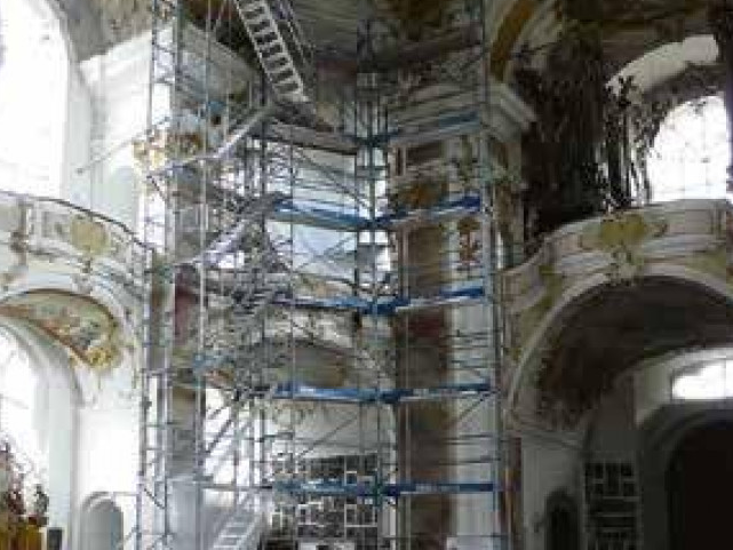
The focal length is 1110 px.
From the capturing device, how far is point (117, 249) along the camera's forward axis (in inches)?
532

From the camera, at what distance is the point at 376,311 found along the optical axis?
1538 cm

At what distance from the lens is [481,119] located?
15.8 metres

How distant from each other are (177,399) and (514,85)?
282 inches

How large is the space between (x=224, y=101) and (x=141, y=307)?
3.47 m

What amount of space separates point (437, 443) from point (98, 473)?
4.66 metres

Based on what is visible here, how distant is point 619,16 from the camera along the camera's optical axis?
57.0 feet

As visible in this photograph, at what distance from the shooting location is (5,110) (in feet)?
46.8

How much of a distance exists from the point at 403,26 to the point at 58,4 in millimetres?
5305

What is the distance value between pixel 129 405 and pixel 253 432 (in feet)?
6.94

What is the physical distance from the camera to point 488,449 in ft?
49.4

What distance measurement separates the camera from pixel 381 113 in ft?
56.5

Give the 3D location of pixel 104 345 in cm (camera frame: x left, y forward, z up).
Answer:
(334, 1396, -90)

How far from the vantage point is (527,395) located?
15905 mm

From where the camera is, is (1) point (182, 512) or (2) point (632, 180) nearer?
(1) point (182, 512)

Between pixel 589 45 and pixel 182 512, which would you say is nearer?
pixel 182 512

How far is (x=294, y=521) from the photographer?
50.8 feet

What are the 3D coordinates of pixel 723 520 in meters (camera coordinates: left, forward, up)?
(-6.04, 18.86, -4.17)

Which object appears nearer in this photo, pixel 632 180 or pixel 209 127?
pixel 209 127

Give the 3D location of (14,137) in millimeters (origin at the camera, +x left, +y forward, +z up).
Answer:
(4581, 14266, 1785)

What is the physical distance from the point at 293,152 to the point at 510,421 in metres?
4.88
